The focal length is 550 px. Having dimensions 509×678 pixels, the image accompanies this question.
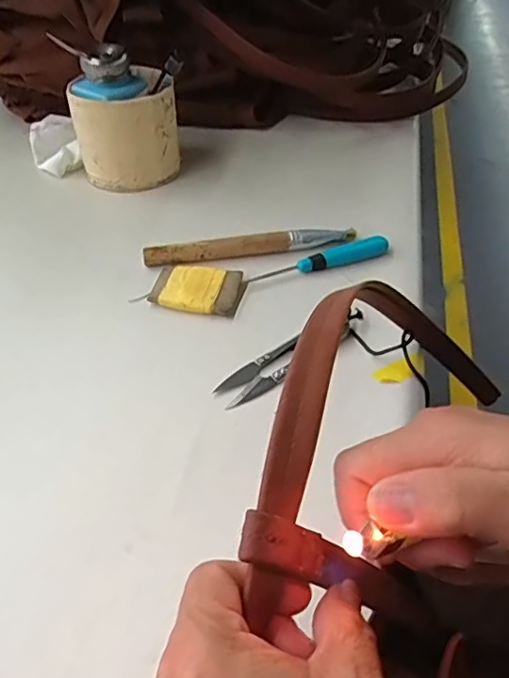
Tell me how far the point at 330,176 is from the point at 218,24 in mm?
173

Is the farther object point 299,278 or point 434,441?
point 299,278

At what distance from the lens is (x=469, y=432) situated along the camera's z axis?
0.19 meters

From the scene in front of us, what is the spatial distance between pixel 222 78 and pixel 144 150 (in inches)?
5.52

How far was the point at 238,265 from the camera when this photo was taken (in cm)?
43.0

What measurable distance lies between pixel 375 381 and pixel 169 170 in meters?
0.29

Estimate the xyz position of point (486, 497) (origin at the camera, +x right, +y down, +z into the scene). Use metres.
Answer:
(0.070, 0.048, 0.167)

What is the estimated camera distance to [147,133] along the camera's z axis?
1.579ft

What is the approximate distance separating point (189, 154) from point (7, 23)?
0.676 ft

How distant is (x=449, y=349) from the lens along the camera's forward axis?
38.7 centimetres

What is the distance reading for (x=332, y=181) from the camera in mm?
573

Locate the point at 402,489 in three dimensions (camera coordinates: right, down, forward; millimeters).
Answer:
(47, 49, 178)

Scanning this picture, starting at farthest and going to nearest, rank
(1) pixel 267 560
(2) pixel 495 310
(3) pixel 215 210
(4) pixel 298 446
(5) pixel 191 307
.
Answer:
(2) pixel 495 310 → (3) pixel 215 210 → (5) pixel 191 307 → (4) pixel 298 446 → (1) pixel 267 560

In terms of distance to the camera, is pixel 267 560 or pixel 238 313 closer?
pixel 267 560

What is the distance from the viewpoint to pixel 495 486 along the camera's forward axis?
17.0 centimetres

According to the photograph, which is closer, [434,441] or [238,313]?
[434,441]

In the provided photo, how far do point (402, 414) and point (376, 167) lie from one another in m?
0.32

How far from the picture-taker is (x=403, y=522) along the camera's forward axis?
17.7cm

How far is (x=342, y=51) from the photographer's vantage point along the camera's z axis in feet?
1.82

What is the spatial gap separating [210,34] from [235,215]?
0.16 m

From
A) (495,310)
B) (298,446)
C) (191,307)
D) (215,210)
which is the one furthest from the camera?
(495,310)

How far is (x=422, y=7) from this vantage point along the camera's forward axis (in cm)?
58.5

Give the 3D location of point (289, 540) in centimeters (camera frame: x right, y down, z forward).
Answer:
(1.2, 6.9, 18.8)
